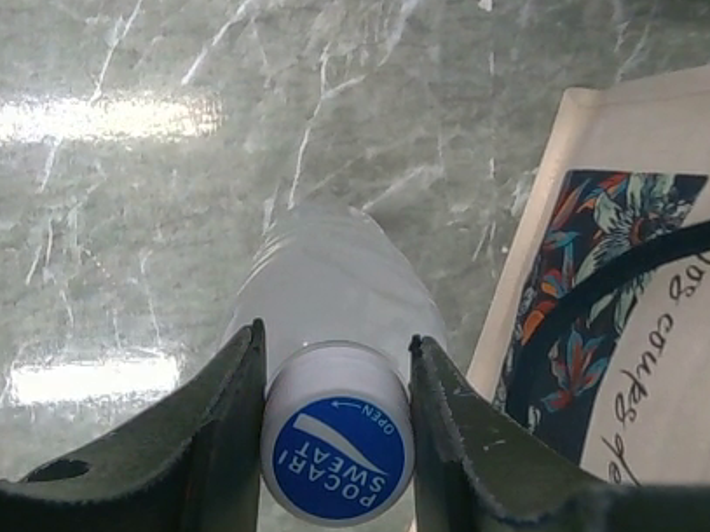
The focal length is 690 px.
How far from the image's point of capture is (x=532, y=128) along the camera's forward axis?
17.74 inches

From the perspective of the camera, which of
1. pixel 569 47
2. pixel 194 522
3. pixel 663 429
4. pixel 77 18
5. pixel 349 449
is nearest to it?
pixel 194 522

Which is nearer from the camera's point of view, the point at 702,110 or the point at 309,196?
the point at 702,110

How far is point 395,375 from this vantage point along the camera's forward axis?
137 millimetres

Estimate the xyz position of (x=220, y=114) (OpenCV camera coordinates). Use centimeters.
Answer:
(-8.1, -9.2, 41.4)

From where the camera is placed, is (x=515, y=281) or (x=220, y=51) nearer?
(x=220, y=51)

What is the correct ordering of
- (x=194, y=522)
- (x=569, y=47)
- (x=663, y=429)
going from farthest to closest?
(x=569, y=47) → (x=663, y=429) → (x=194, y=522)

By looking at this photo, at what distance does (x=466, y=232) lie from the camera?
1.483 ft

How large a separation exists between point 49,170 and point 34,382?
128 mm

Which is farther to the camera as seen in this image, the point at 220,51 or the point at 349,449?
the point at 220,51

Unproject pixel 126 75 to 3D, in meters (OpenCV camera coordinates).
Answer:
(-0.133, -0.111, 0.402)

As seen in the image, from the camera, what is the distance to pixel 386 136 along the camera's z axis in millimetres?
434

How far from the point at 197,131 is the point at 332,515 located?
1.066 feet

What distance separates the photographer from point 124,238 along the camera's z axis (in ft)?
1.36

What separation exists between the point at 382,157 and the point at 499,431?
356mm

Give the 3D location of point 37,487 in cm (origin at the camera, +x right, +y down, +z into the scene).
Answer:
(-3.0, 2.1, 6.5)

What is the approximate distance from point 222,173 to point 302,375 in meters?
0.31

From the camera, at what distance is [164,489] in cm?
7.3

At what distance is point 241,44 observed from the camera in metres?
0.41

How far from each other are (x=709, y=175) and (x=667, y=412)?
4.38 inches

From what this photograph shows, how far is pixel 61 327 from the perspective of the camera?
1.358 ft

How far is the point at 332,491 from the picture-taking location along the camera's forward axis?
128mm

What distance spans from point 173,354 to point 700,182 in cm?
31.1
